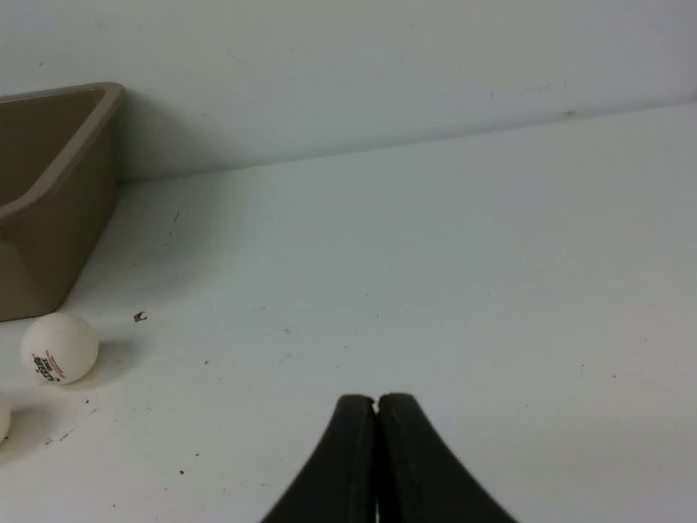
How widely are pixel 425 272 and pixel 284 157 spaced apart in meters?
0.221

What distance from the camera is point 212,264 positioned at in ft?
1.536

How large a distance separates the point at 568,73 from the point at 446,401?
1.128ft

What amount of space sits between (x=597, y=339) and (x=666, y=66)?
0.314 meters

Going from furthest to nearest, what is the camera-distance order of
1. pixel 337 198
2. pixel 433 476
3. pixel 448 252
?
pixel 337 198, pixel 448 252, pixel 433 476

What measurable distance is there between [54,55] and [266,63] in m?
0.168

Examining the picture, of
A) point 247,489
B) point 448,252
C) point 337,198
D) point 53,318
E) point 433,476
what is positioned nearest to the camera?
point 433,476

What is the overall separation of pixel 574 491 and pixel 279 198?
0.333 metres

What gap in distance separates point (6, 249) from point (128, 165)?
21.6 cm

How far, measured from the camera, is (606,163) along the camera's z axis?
504mm

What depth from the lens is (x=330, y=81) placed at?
55.0 centimetres

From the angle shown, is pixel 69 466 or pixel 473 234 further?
pixel 473 234

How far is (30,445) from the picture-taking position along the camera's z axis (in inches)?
13.65

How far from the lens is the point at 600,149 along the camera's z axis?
52.4 centimetres

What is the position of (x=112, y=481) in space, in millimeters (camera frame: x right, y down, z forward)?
(-114, 107, 319)

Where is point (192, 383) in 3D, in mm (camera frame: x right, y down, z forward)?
(-87, 68, 368)

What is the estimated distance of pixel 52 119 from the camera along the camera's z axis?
0.543m

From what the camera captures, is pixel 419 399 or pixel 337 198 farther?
pixel 337 198

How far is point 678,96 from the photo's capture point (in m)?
0.564

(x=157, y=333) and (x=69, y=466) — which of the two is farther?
(x=157, y=333)

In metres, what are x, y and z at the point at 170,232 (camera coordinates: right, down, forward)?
(-0.138, -0.022, 0.514)

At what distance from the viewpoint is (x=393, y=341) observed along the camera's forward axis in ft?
1.221

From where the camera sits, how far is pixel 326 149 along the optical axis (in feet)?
1.918
